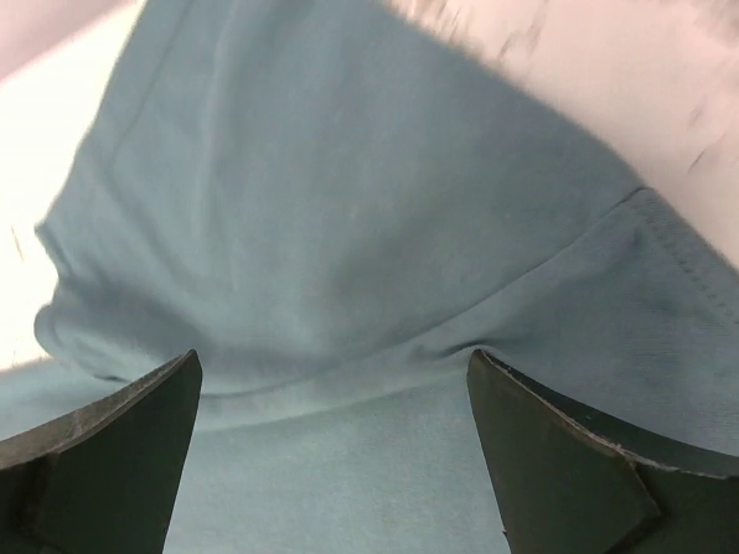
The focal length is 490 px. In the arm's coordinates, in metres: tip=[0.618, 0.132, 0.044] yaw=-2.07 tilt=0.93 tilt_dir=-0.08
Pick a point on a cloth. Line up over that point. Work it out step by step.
Cloth: at (308, 198)
Going straight down, the gripper lands at: (371, 353)
Error right in the image ~ -0.024 m
Error up in the image ~ 0.056 m
Image right, in the arm's axes = (cos(yaw), sin(yaw)) = (cos(-2.07), sin(-2.07)) = (-0.479, -0.878)
Image up, in the arm's axes = (-sin(yaw), cos(yaw)) = (0.878, -0.479)
Move = error right * image right + error up * image up = -0.024 * (-0.479, -0.878) + 0.056 * (0.878, -0.479) = (0.061, -0.006) m
New position = tip + move = (0.618, 0.132) + (0.061, -0.006) = (0.679, 0.126) m
Distance to move = sqrt(0.061**2 + (-0.006)**2) = 0.061 m
Lined up already (within 0.02 m)? 0.061 >= 0.02, so no
